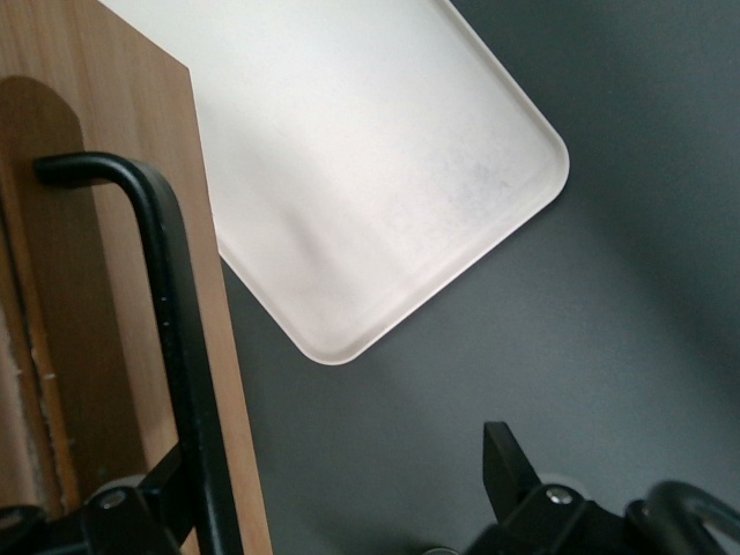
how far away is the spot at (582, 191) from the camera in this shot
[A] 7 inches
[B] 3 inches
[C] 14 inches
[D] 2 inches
[C]
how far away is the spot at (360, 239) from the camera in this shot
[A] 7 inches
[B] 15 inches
[B]
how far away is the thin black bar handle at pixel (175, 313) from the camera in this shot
4 inches
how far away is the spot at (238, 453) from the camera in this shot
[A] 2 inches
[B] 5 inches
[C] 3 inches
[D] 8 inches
[D]
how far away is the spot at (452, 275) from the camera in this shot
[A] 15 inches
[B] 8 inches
[A]
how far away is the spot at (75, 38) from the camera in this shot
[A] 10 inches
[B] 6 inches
[B]
